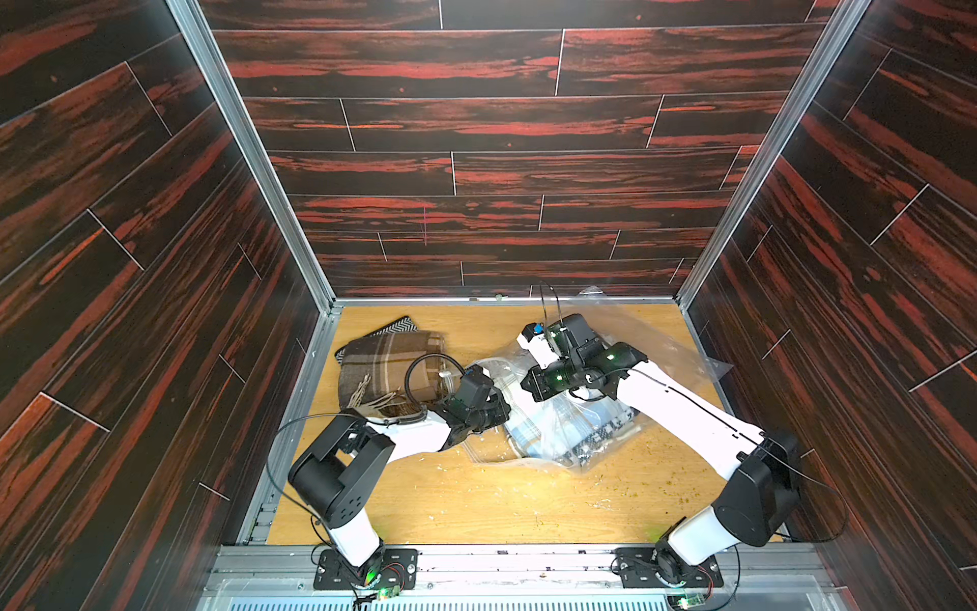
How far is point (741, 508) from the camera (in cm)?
44.6
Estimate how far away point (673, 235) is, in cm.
105.1
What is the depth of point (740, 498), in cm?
44.0
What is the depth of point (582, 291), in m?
1.248
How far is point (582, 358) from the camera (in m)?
0.619
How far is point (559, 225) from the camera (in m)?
1.035
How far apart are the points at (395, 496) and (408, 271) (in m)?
0.641
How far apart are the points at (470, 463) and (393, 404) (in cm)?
24.6
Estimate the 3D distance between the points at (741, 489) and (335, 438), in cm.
50.2
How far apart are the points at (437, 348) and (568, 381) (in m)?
0.474
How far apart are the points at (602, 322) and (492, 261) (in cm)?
38.5
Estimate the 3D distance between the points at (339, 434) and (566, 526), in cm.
56.1
